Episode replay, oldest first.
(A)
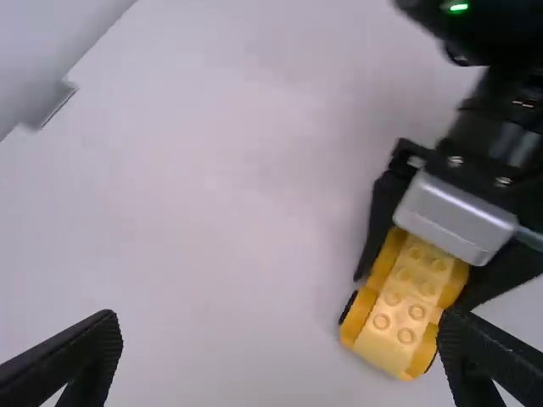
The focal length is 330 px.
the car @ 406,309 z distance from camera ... 20.1 cm
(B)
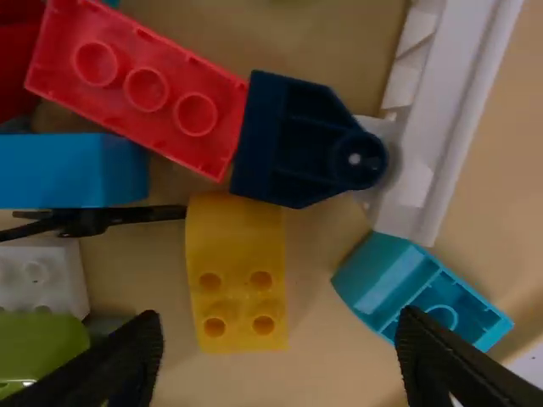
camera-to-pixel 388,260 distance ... 11.1 cm
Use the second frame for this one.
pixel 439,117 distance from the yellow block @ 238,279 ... 7.4 cm
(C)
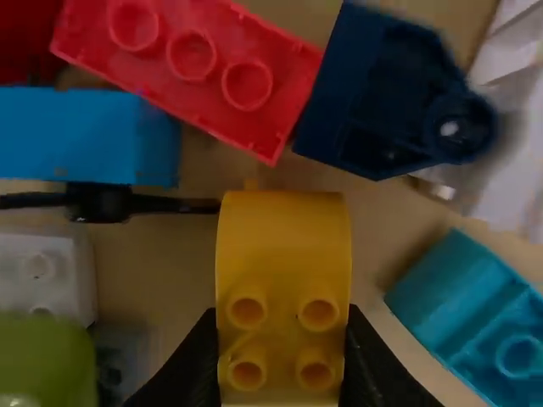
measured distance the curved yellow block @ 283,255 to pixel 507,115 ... 5.4 cm
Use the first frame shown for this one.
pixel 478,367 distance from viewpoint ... 7.8 cm
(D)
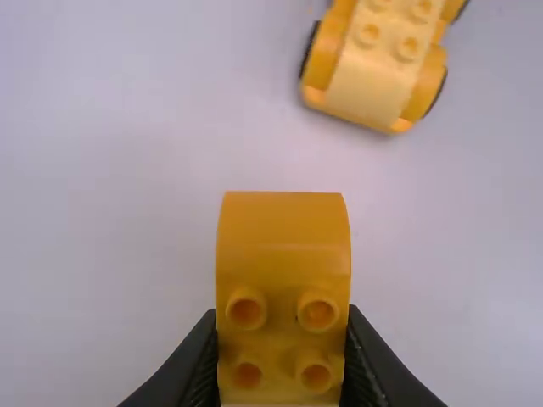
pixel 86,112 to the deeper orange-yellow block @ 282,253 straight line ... 14.3 cm
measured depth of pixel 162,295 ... 16.4 cm
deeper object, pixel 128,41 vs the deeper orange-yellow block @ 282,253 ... Pixel 128,41
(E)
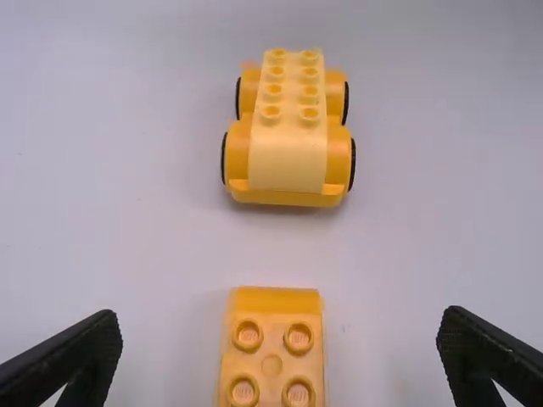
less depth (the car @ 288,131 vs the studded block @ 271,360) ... The studded block
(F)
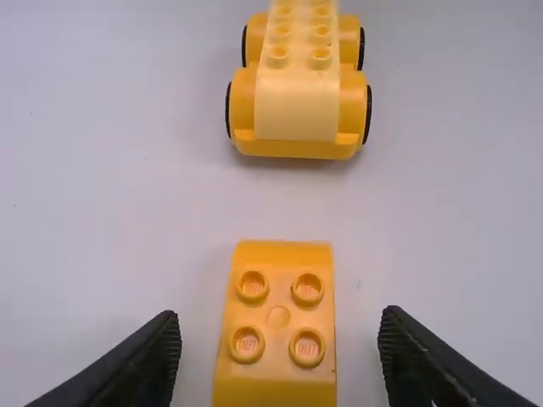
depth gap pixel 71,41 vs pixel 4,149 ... 5.2 cm
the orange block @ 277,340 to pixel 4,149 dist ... 16.6 cm
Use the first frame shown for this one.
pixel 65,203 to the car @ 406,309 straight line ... 30.5 cm
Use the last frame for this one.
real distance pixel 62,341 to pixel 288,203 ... 9.5 cm
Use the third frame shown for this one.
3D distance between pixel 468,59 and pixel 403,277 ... 6.9 cm
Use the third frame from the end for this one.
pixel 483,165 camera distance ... 16.4 cm
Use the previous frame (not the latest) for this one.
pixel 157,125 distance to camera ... 19.9 cm
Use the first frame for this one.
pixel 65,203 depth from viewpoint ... 30.8 cm
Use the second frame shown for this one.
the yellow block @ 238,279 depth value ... 10.7 cm
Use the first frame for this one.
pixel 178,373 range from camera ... 24.0 cm
